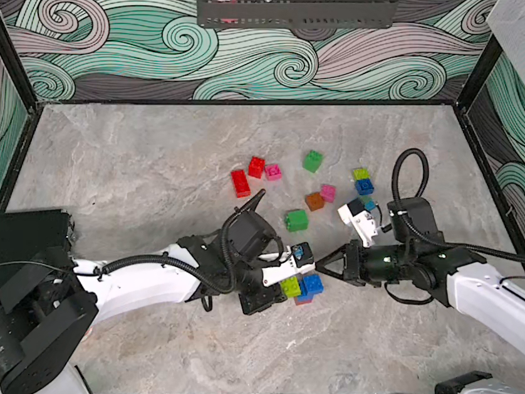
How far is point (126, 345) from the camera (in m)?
0.839
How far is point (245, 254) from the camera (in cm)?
68.5
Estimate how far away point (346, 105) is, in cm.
125.6
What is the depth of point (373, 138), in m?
1.165
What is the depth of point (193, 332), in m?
0.852
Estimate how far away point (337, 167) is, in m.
1.102
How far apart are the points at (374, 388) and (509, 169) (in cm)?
63.1
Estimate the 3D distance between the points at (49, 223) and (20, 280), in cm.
49.0
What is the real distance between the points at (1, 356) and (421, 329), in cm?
72.9
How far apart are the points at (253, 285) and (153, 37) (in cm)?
66.4
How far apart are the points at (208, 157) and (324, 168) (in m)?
0.284
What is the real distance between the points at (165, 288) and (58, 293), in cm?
12.5
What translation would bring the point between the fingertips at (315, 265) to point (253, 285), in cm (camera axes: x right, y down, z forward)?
-11.8, 0.7, -9.1
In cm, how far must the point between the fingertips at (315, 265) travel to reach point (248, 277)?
16.2
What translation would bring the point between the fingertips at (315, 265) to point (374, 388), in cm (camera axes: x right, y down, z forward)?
9.6, 20.3, -3.5
